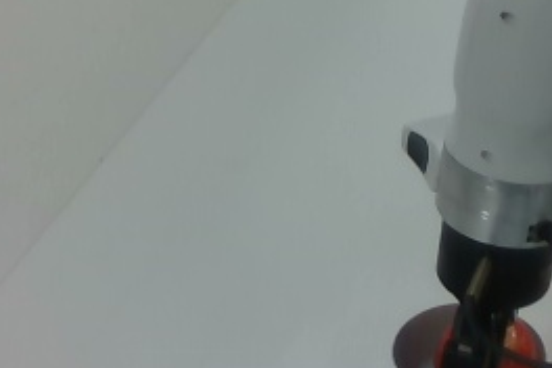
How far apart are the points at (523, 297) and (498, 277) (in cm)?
2.5
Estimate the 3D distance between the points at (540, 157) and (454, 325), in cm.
15.4
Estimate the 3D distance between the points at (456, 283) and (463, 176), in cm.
8.3
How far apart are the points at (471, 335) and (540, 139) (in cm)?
15.0
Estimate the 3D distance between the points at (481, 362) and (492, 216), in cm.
9.7
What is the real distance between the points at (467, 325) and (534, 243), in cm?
8.0
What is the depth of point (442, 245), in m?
0.802
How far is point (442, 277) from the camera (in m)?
0.810
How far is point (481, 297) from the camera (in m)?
0.791
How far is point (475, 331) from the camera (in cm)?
80.7
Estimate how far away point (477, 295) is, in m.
0.791
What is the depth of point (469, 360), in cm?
78.3
